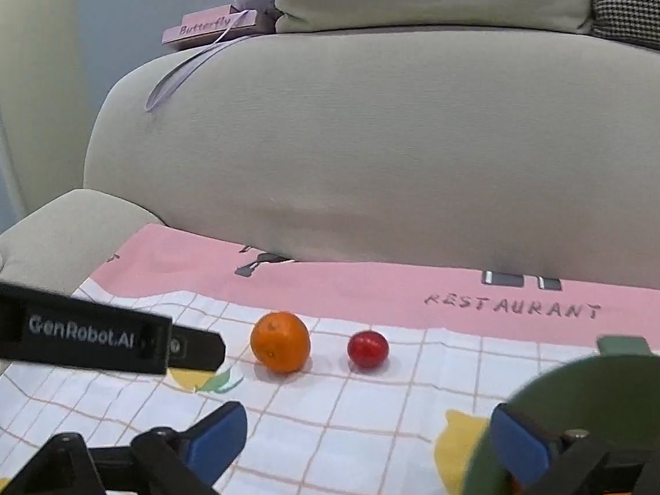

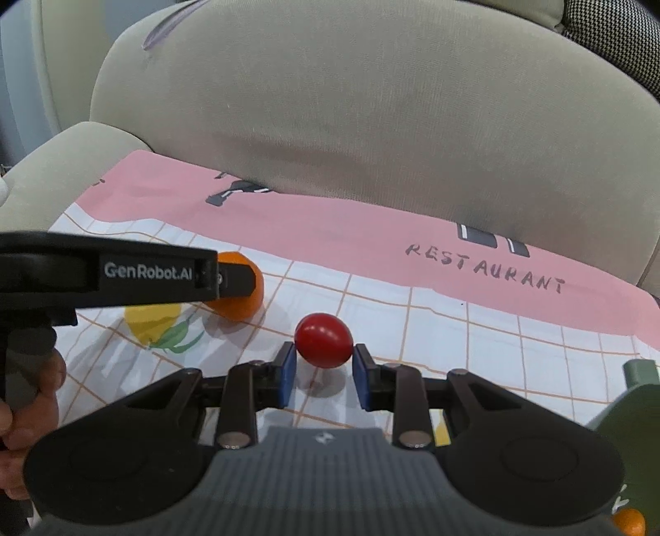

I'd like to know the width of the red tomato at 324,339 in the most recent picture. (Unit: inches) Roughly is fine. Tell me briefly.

About 1 inch, judging by the image.

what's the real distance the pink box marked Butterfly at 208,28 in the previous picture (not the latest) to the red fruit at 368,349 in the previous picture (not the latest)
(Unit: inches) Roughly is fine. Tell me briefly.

Looks like 23 inches.

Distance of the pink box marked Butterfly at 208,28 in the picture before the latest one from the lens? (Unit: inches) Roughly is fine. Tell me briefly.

About 22 inches from the camera.

